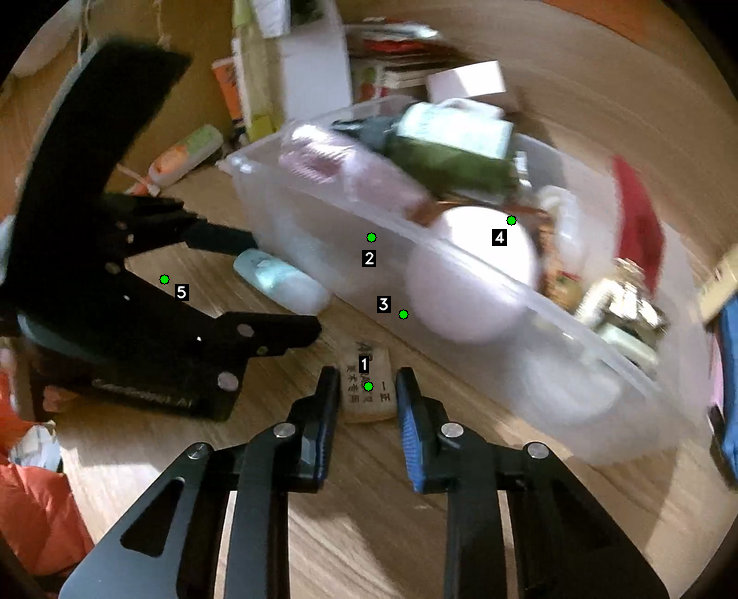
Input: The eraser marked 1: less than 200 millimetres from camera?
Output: Yes
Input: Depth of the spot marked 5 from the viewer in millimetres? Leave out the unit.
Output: 180
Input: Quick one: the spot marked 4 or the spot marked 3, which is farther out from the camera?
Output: spot marked 3
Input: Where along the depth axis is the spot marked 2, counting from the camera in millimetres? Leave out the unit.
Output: 99
